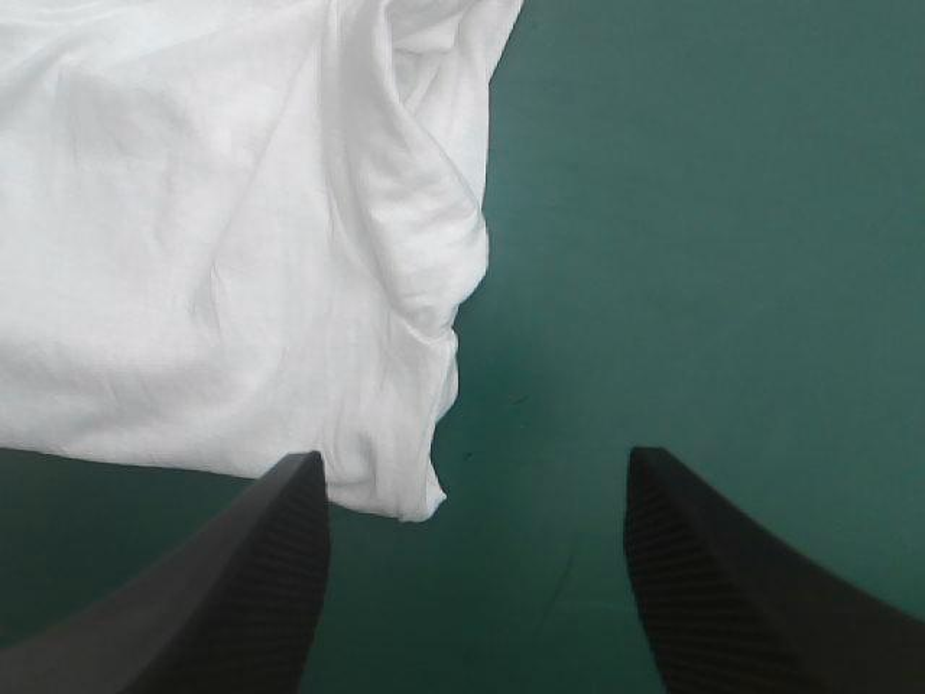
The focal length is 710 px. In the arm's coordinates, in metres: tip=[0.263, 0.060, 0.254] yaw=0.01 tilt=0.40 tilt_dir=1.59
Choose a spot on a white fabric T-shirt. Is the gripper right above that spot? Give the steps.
White fabric T-shirt: at (242, 181)
Where the gripper would land: (464, 407)
Error right in the image ≈ -0.092 m
Error up in the image ≈ 0.090 m
Image right, in the arm's axes = (cos(yaw), sin(yaw)) = (cos(0.01), sin(0.01)) = (1.000, 0.010)
Image up, in the arm's axes = (-sin(yaw), cos(yaw)) = (-0.010, 1.000)
Move = error right · image right + error up · image up = -0.092 · (1.000, 0.010) + 0.090 · (-0.010, 1.000) = (-0.093, 0.089) m
Goal = tip + move = (0.263, 0.060) + (-0.093, 0.089) = (0.170, 0.149) m
Length of the move = √((-0.093)² + 0.089²) = 0.129 m
Lined up (within 0.02 m)? 0.129 ≥ 0.02, so no
